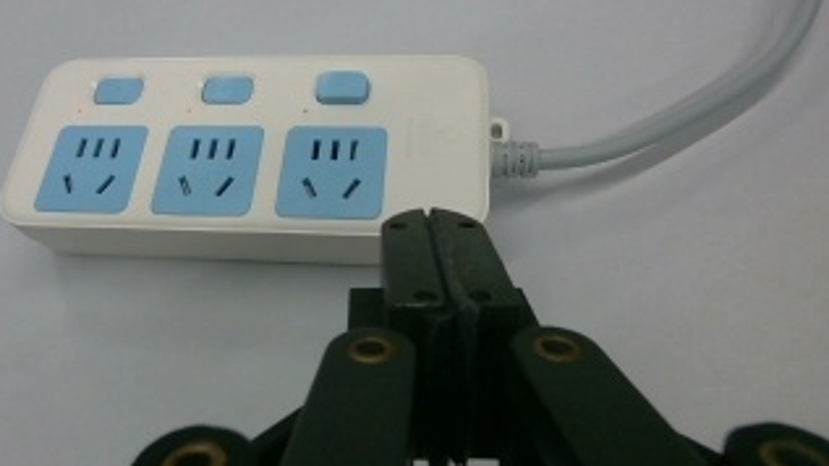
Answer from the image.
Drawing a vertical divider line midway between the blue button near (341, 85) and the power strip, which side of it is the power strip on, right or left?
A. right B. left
B. left

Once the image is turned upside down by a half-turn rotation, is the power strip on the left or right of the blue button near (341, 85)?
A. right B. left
A. right

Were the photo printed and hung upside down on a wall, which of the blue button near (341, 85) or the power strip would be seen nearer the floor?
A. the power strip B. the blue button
B. the blue button

